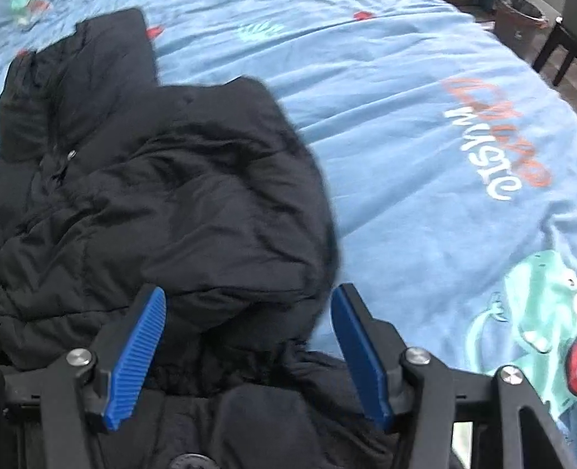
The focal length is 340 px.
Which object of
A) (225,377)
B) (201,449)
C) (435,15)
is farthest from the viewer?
(435,15)

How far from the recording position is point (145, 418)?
0.667 ft

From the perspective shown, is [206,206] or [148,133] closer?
[206,206]

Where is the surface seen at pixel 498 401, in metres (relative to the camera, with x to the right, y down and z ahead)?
(0.051, 0.040, 0.063)

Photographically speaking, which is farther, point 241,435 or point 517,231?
point 517,231

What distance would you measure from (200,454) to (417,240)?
0.264m

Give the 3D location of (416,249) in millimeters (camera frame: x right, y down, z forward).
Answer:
(124, 16, 318)

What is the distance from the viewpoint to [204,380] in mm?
240

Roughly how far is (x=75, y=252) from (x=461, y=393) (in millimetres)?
274

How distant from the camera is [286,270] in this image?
0.776 feet

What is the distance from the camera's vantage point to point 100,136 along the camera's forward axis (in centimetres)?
33.8

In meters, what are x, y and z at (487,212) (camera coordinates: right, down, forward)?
(0.218, -0.019, 0.330)

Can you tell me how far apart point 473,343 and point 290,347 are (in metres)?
0.172

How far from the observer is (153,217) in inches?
9.97

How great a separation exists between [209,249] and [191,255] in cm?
1.3

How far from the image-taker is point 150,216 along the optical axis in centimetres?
25.3

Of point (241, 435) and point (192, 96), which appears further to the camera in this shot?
point (192, 96)

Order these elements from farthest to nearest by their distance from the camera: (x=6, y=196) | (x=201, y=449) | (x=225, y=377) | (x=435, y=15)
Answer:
(x=435, y=15) > (x=6, y=196) > (x=225, y=377) > (x=201, y=449)

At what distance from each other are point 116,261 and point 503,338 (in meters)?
0.345

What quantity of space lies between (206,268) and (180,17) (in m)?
0.571

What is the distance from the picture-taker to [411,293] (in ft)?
0.980

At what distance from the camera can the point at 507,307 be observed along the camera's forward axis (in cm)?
28.6

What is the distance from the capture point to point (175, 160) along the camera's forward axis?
11.24 inches
